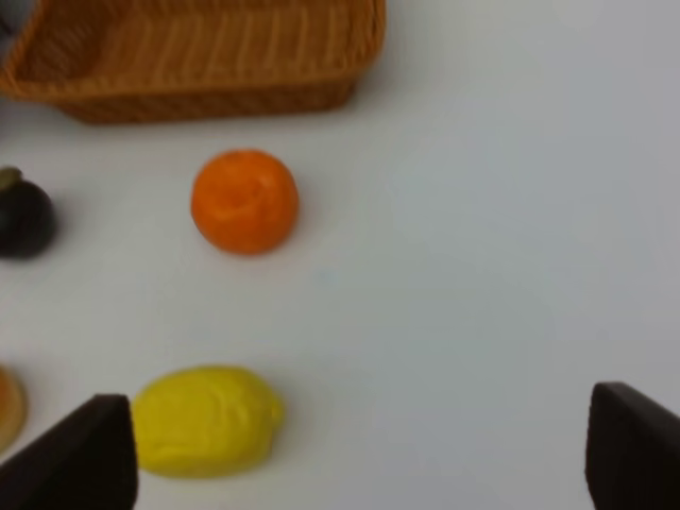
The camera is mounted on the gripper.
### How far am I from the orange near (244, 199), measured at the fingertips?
Around 30.3cm, I'd say.

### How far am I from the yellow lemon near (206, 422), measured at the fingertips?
Around 21.8cm, I'd say.

